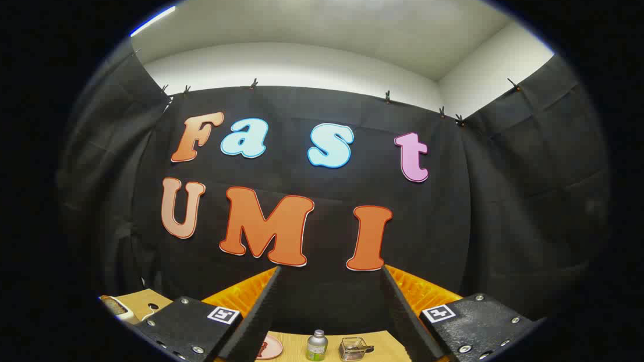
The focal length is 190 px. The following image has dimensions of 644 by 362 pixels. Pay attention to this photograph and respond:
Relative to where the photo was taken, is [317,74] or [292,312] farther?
[317,74]

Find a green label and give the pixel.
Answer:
(316, 345)

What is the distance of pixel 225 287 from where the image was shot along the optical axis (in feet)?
1.932

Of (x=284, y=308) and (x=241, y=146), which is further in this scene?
(x=241, y=146)

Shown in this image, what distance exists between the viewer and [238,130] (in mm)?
858

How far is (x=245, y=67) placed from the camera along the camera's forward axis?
5.837 feet

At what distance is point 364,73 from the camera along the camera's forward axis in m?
1.904

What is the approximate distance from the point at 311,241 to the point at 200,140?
2.649ft

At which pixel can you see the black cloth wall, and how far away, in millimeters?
(316, 298), 590 millimeters

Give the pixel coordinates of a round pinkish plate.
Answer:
(271, 347)

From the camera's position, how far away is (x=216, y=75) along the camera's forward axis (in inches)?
67.46

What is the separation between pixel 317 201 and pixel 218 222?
1.378 ft

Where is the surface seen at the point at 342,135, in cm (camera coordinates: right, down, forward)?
(9.0, -23.9, 85.2)

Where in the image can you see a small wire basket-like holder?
(353, 349)

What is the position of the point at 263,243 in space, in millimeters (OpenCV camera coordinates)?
(-222, 265, 656)

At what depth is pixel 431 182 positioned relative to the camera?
79.0 centimetres

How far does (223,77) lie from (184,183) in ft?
5.810

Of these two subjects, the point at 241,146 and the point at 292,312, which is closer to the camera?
the point at 292,312

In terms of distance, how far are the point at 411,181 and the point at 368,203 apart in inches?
9.34

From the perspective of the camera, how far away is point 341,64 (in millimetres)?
1923

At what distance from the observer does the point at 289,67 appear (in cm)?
182.0
